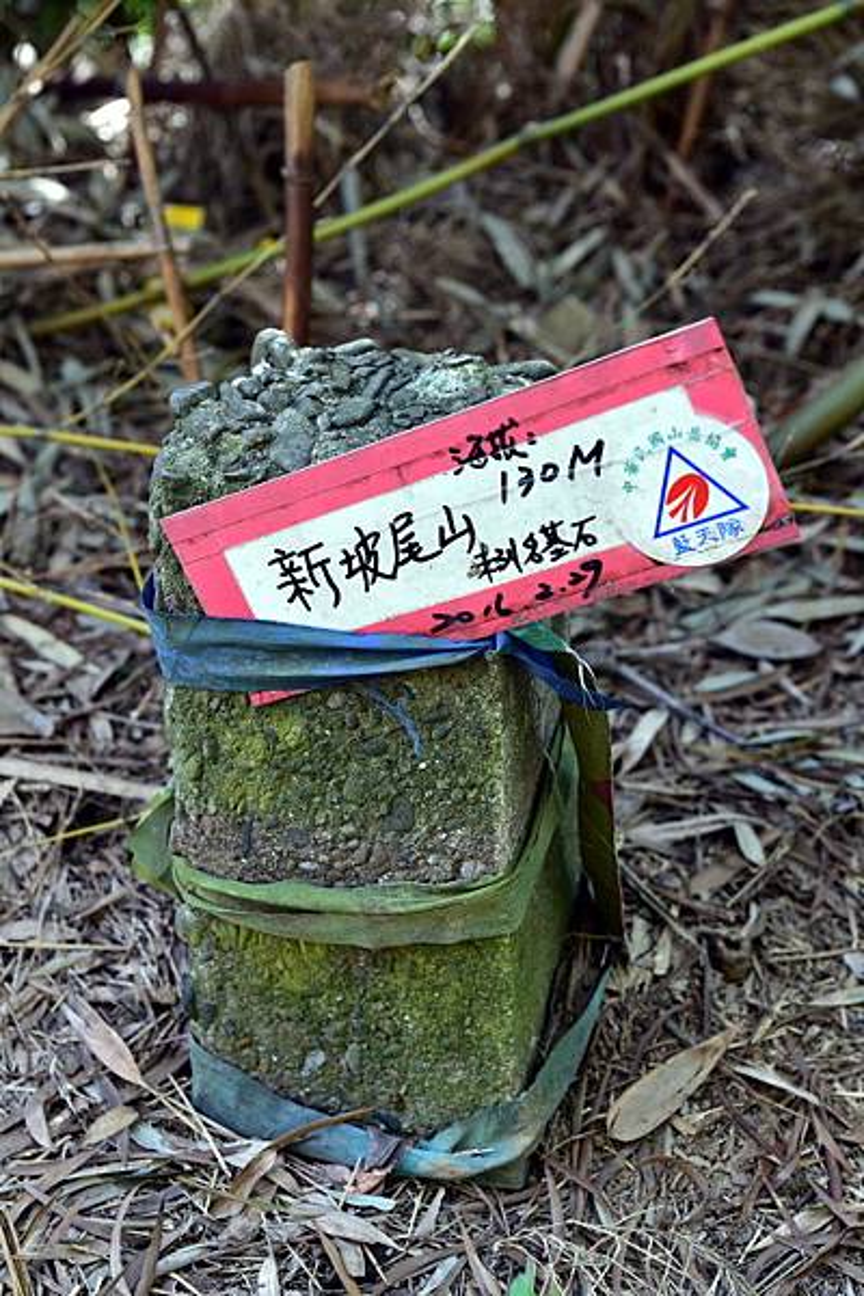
What length does the red plastic sign at (504,506) have?
~0.219 metres
What length does the mossy concrete pillar at (353,785) have?
~0.321 metres
Next: the brown branch at (221,93) or the red plastic sign at (504,506), which is closer to the camera?
the red plastic sign
For a 0.0094 metres opening, is the green fabric strap at (420,901) narrow enough? True or false?
false
How wide do my fingers need to spread to hold the red plastic sign at (504,506)?
~0.082 metres
Across, is the stone survey marker at (340,763) bigger than 0.091 metres? True or false?
true
0.3 metres of clearance, enough for the mossy concrete pillar at (353,785)? True or false?
true
